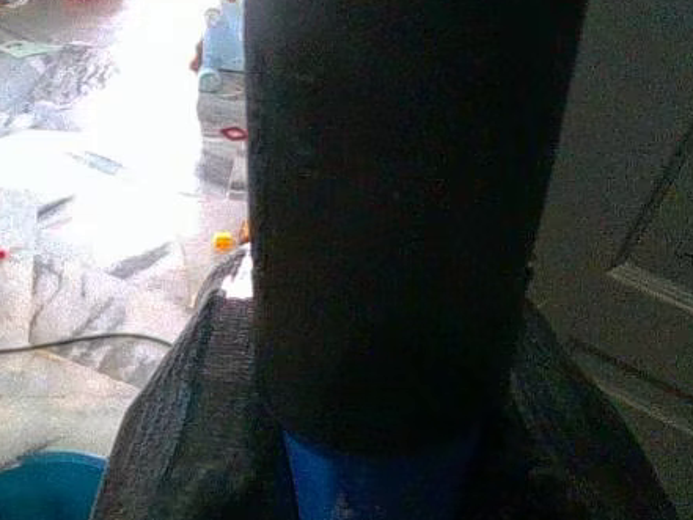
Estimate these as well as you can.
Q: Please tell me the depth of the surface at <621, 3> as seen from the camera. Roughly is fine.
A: 0.45 m.
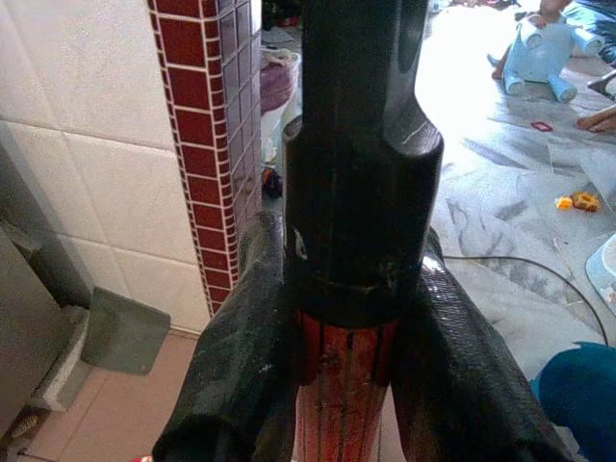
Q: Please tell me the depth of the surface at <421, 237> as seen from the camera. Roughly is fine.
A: 0.06 m.
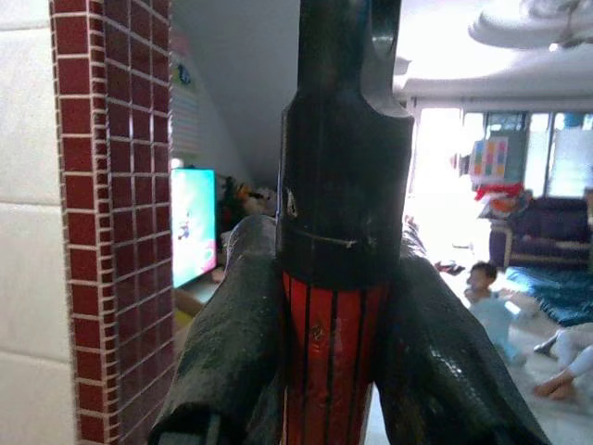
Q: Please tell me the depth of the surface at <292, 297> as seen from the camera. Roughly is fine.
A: 0.07 m.
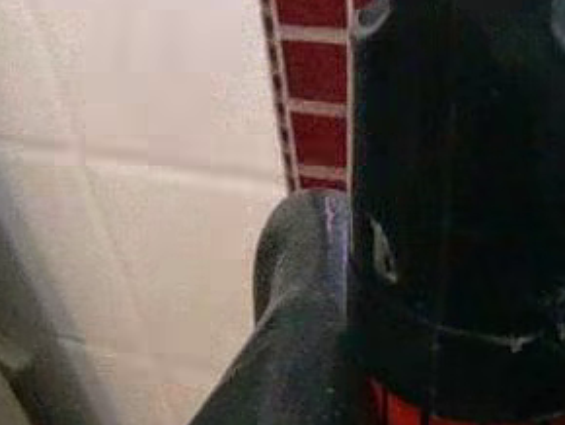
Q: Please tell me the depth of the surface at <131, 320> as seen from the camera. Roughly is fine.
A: 0.77 m.
